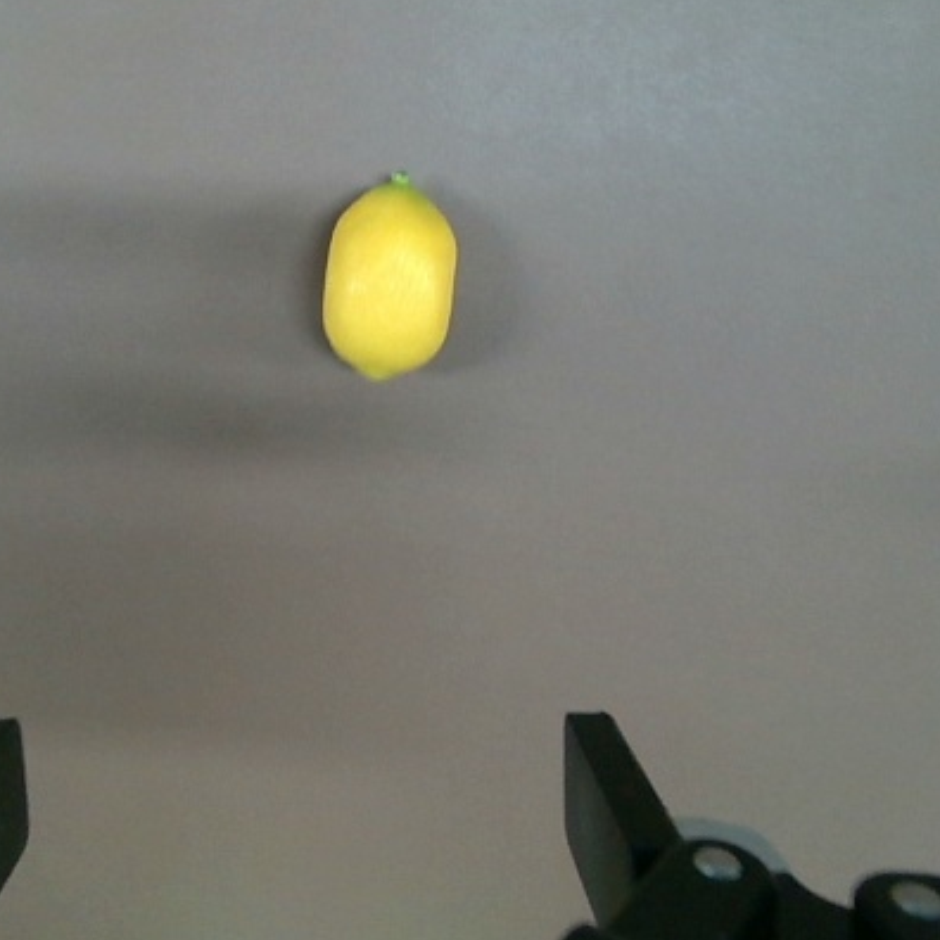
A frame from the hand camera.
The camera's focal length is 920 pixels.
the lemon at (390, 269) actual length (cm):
9
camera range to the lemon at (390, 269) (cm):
39
